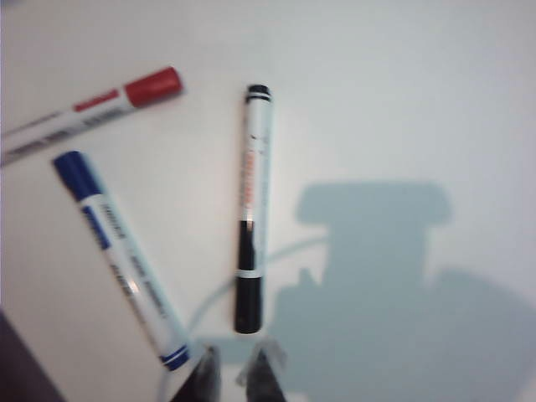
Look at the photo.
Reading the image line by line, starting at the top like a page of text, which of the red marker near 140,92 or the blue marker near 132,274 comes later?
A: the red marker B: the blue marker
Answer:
B
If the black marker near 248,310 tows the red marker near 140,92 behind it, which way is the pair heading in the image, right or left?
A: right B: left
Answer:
A
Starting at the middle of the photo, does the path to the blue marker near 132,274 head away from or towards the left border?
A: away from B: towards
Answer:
B
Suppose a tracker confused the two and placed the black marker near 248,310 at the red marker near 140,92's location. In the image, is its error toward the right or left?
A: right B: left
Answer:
B
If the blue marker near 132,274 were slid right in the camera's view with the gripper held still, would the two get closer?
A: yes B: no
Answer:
A
